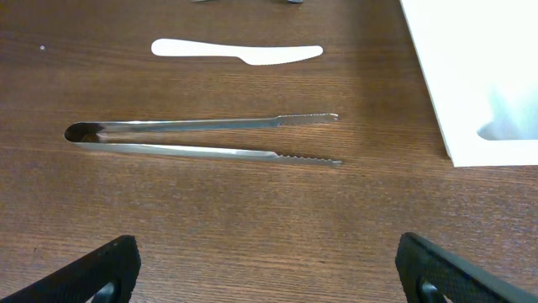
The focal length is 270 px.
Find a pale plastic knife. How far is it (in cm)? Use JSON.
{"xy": [169, 47], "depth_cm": 28.6}
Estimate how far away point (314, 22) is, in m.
0.280
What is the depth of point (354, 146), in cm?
21.4
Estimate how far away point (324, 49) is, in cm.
26.2
